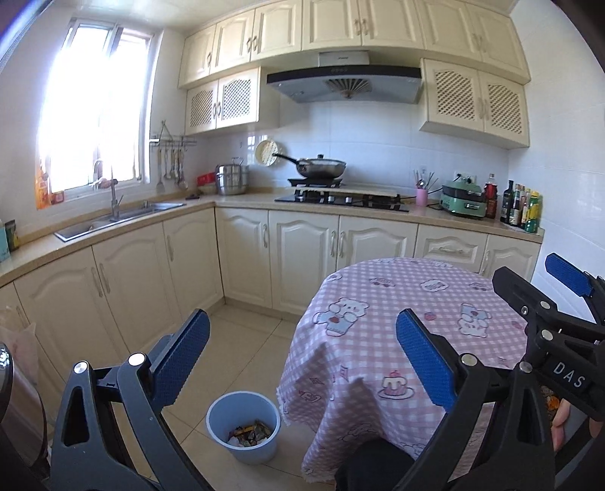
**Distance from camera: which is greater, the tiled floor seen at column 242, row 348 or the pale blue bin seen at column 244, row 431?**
the tiled floor

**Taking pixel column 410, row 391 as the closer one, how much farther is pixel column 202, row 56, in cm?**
104.5 cm

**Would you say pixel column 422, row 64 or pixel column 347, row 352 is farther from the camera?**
pixel column 422, row 64

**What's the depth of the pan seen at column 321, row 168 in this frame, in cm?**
137.9 cm

